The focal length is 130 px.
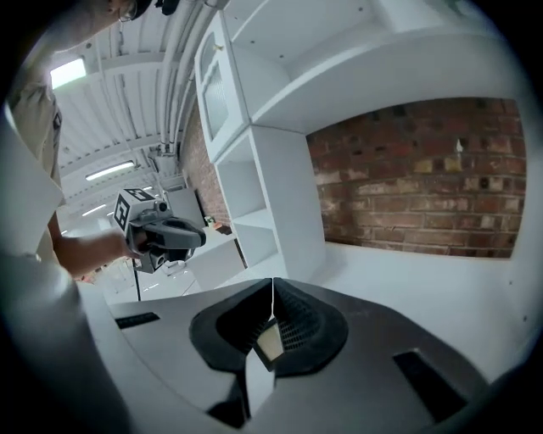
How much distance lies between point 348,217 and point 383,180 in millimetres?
193

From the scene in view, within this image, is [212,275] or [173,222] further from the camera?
[212,275]

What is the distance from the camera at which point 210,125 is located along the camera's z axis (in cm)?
39.7

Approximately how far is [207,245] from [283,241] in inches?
41.55

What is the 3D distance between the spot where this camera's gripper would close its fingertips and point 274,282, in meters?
0.012

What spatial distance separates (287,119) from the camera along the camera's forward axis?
0.267m

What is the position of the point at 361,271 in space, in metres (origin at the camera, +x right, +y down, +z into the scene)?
(0.316, 0.198, 0.374)

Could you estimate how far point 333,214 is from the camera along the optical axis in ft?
1.687

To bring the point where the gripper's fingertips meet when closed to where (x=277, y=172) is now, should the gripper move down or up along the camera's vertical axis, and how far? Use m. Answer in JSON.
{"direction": "up", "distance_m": 0.163}

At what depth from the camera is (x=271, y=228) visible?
32.8cm

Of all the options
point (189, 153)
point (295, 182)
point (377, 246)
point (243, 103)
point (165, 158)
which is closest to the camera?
point (243, 103)

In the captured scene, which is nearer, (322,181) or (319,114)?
(319,114)

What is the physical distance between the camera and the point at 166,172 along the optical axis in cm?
356.3

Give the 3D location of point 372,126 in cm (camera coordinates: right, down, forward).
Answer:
(32.4, -28.6, 29.6)

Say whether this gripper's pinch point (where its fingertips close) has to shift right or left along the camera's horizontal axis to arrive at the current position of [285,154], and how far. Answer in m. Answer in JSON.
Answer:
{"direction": "right", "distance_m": 0.044}

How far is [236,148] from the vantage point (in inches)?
13.86

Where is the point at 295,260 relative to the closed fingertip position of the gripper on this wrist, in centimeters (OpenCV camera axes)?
(7.7, 8.2, 26.0)

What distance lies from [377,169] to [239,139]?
0.437 meters

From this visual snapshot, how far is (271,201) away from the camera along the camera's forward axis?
0.304m

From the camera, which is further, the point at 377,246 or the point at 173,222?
the point at 377,246

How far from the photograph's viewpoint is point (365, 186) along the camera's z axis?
1.272 feet

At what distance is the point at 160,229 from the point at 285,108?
0.326 m

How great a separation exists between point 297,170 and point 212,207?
1.722m

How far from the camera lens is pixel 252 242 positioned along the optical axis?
0.582 metres

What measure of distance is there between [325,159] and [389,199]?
0.276 meters

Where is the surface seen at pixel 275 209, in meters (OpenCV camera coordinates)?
(0.008, -0.014, 0.311)

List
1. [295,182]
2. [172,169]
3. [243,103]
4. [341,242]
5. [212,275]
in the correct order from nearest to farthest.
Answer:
[243,103], [295,182], [341,242], [212,275], [172,169]
